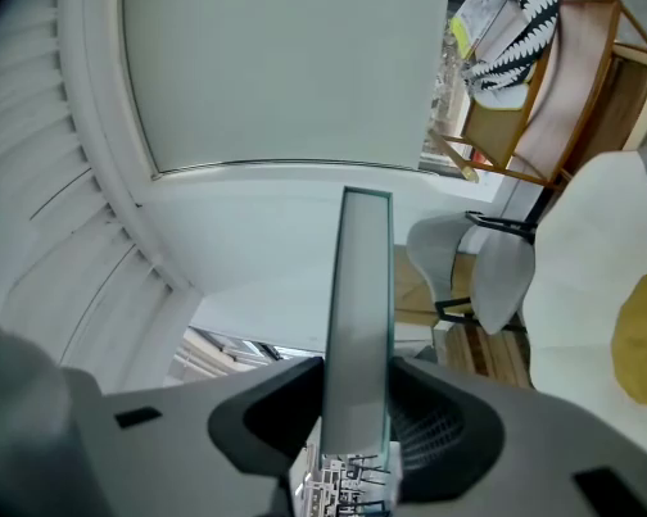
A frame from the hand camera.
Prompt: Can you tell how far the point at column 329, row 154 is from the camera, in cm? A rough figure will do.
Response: Its depth is about 96 centimeters.

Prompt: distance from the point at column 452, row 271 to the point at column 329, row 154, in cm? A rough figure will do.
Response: ~91 centimeters

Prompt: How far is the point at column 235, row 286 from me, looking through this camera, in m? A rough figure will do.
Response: Roughly 1.71 meters.

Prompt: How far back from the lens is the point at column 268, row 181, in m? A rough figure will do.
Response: It's 0.93 meters away.

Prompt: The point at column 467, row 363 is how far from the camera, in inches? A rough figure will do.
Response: Somewhere near 39 inches.

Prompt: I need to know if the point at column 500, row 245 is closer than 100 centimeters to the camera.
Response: yes

